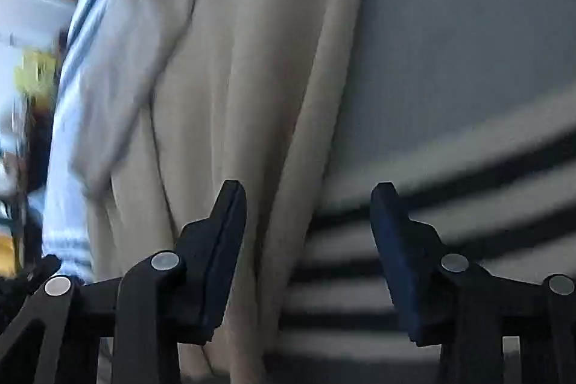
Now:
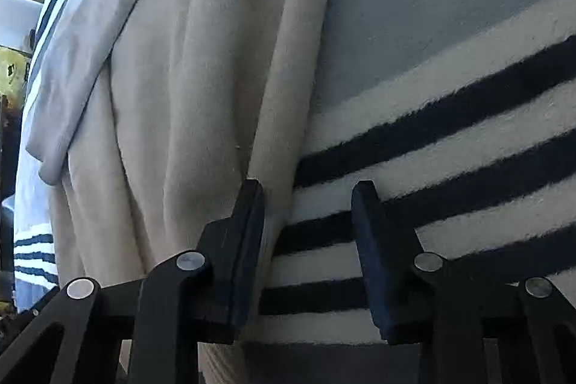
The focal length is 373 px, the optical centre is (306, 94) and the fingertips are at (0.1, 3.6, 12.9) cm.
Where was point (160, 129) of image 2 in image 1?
[205, 173]
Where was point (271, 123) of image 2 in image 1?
[292, 177]
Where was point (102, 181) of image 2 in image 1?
[147, 210]
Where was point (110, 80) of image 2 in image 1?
[152, 115]
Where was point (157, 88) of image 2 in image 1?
[198, 133]
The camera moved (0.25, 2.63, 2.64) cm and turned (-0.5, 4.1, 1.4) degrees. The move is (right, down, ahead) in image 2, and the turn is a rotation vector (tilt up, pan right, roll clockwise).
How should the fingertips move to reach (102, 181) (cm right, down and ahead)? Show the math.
Match in image 1: (147, 210)
Lens distortion: large, but it mostly cancels out here
Without the rotation = (147, 210) rotated by (0.5, -4.1, -1.4) degrees = (118, 215)
Disparity in y = 215 - 181 = 34 px
Pixels from centre = 215 - 94 = 121 px
Depth = (focal length * move down - pixels from centre * move ahead) / disparity = (373 * 2.63 - 121 * 2.64) / 34 = (980.99 - 319.44) / 34 = 661.55 / 34 = 19.5 cm
Right of the camera ≈ -12.2 cm
Down from the camera ≈ 5.2 cm
From the fingertips = (right, down, depth) - fingertips = (-12.2, 5.2, 19.5) - (0.1, 3.6, 12.9) = (-12.3, 1.6, 6.6) cm
Between the fingers? no
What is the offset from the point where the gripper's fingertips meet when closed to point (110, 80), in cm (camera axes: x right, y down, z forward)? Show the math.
Match in image 1: (152, 115)
Lens distortion: too large to triangulate
Estimated depth ≈ 24.1 cm
Right of the camera ≈ -14.1 cm
Down from the camera ≈ -1.0 cm
From the fingertips = (right, down, depth) - fingertips = (-14.1, -1.0, 24.1) - (0.1, 3.6, 12.9) = (-14.2, -4.6, 11.2) cm
Between the fingers? no
